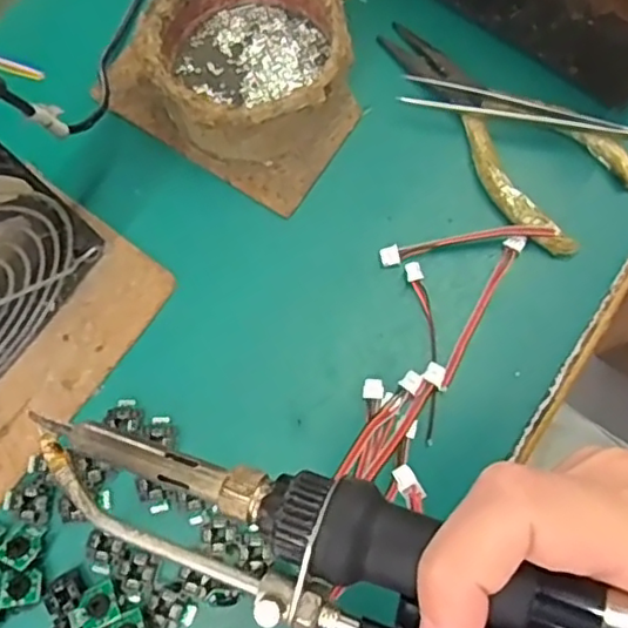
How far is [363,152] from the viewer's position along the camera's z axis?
1.037ft

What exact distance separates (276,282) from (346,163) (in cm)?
6.2

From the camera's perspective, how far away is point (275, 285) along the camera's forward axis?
1.012 feet

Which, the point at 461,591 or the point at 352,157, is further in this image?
the point at 352,157

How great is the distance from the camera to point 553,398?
29.1cm

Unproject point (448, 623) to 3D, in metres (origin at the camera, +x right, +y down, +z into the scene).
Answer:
(0.026, 0.059, 0.137)

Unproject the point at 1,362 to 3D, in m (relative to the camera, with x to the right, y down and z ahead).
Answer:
(-0.123, 0.018, 0.292)

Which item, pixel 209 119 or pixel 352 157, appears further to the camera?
pixel 352 157

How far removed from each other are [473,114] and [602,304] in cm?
10.1

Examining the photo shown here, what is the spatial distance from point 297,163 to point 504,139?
0.094m

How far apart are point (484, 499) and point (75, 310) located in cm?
21.6

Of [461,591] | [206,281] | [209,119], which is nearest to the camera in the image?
[461,591]

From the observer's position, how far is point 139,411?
297 millimetres

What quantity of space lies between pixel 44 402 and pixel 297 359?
104 millimetres

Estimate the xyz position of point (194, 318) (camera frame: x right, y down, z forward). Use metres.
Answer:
(-0.051, 0.001, 0.308)

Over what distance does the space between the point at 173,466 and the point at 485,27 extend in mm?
251

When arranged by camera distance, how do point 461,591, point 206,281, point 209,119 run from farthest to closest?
point 206,281 > point 209,119 > point 461,591

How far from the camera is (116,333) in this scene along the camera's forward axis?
30.4 cm

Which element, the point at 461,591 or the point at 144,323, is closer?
the point at 461,591

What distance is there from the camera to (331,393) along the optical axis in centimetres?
29.5

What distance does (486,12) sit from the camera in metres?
0.311

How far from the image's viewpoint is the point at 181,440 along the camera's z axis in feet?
0.966

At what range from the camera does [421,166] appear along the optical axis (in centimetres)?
31.4
